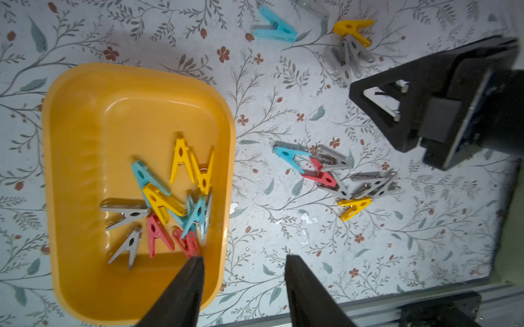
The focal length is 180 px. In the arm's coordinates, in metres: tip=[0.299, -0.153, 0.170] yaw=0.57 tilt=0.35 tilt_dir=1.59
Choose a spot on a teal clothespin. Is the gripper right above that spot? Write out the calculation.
Teal clothespin: at (144, 176)
Where the gripper would land: (231, 194)
Error right in the picture ≈ -0.100 m
Error up in the picture ≈ 0.013 m
Picture right, in the arm's axes = (cos(yaw), sin(yaw)) = (cos(0.57), sin(0.57)) = (0.842, 0.540)
Picture up, in the arm's axes = (-sin(yaw), cos(yaw)) = (-0.540, 0.842)
Move = error right * picture right + error up * picture up = -0.100 * (0.842, 0.540) + 0.013 * (-0.540, 0.842) = (-0.091, -0.043) m
New position = tip + move = (0.299, -0.153) + (-0.091, -0.043) = (0.208, -0.196) m
Distance to move = sqrt((-0.091)^2 + (-0.043)^2) = 0.101 m
Lined up (within 0.02 m)? 0.101 >= 0.02, so no
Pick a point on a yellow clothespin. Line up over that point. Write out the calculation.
Yellow clothespin: at (344, 27)
Where the gripper would land: (231, 194)
Error right in the picture ≈ 0.164 m
Error up in the picture ≈ 0.191 m
Picture right, in the arm's axes = (cos(yaw), sin(yaw)) = (cos(0.57), sin(0.57)) = (0.842, 0.540)
Picture up, in the arm's axes = (-sin(yaw), cos(yaw)) = (-0.540, 0.842)
Move = error right * picture right + error up * picture up = 0.164 * (0.842, 0.540) + 0.191 * (-0.540, 0.842) = (0.035, 0.249) m
New position = tip + move = (0.299, -0.153) + (0.035, 0.249) = (0.334, 0.096) m
Distance to move = sqrt(0.035^2 + 0.249^2) = 0.251 m
Lined up before moving (within 0.02 m)? 0.251 >= 0.02, so no
